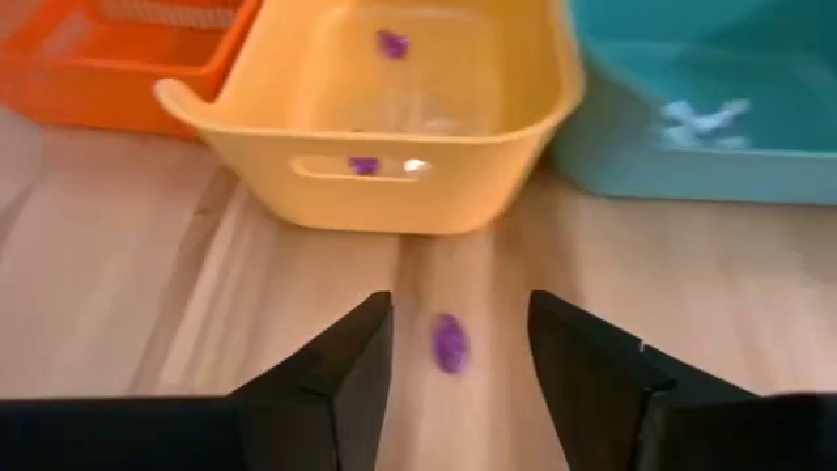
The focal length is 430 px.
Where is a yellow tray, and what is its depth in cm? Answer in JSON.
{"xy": [391, 124], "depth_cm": 23.6}
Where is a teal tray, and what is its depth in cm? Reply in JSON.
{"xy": [708, 118], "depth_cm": 23.4}
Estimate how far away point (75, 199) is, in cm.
21.2
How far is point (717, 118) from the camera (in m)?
0.23
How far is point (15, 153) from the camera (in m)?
0.23
